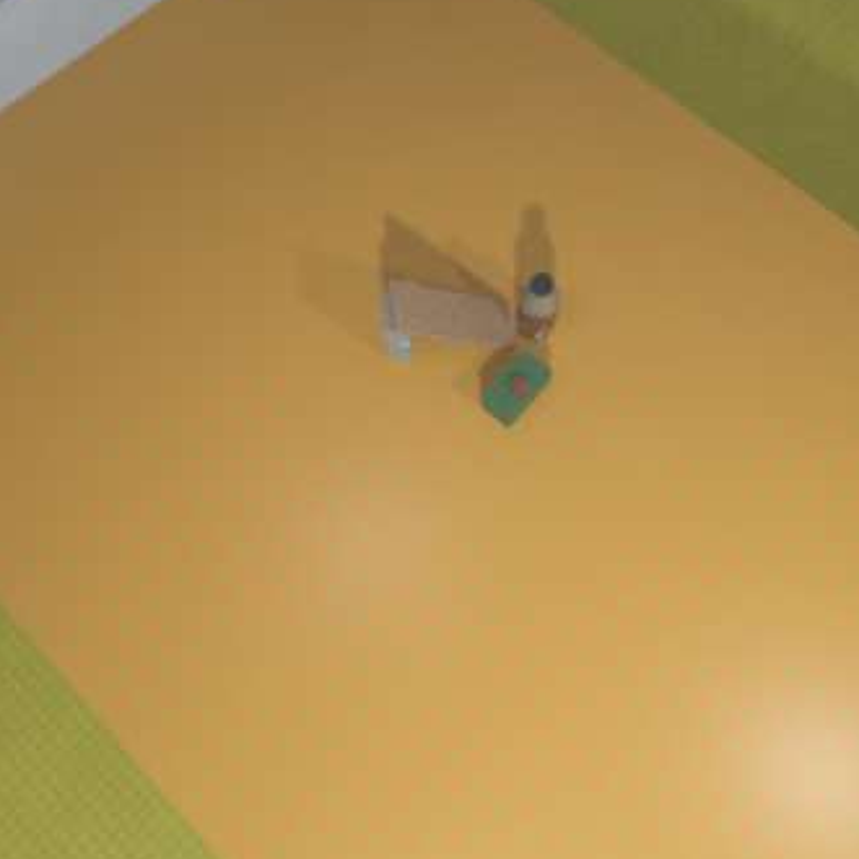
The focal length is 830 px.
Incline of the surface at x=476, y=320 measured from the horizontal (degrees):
35°
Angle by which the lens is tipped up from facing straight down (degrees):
18°
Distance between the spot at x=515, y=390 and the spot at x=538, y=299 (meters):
0.122 metres
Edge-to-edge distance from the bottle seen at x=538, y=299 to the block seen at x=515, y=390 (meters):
0.034 metres
